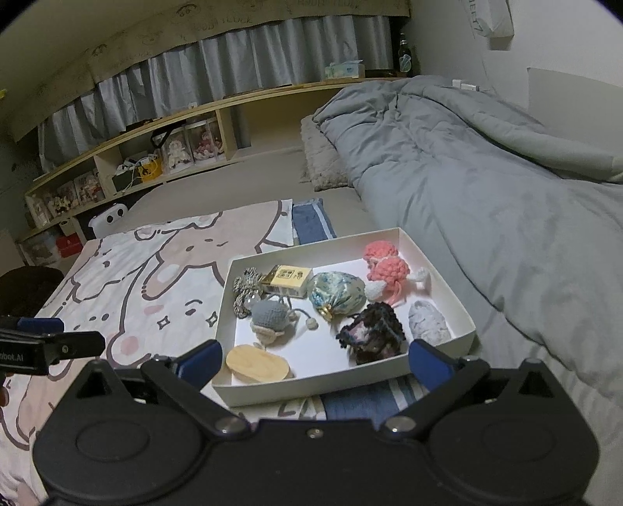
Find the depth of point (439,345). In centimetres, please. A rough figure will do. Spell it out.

Twenty-nine centimetres

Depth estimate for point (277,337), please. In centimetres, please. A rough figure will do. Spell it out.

Forty centimetres

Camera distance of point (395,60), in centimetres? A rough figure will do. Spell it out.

One hundred twenty-two centimetres

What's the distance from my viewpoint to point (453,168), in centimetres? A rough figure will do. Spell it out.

Forty-nine centimetres

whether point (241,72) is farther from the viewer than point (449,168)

Yes

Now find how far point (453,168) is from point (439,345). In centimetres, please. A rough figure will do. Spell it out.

Thirty-six centimetres

